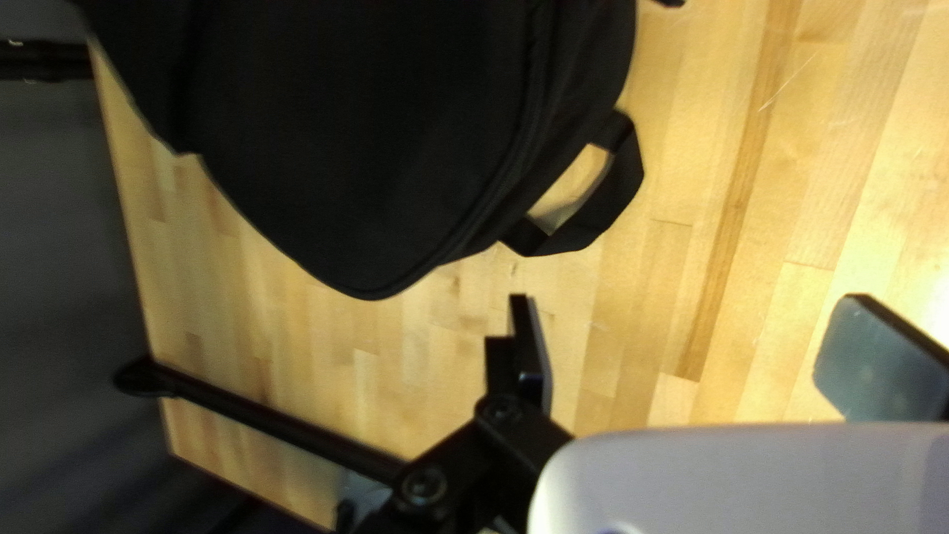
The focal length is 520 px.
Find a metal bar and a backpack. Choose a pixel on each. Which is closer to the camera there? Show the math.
Metal bar: pixel (146, 378), depth ≈ 65.9 cm
Backpack: pixel (387, 119), depth ≈ 29.7 cm
Comparison: 29.7 < 65.9
Answer: backpack
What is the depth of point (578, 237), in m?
0.368
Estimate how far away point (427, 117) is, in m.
0.286
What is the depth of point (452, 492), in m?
0.094
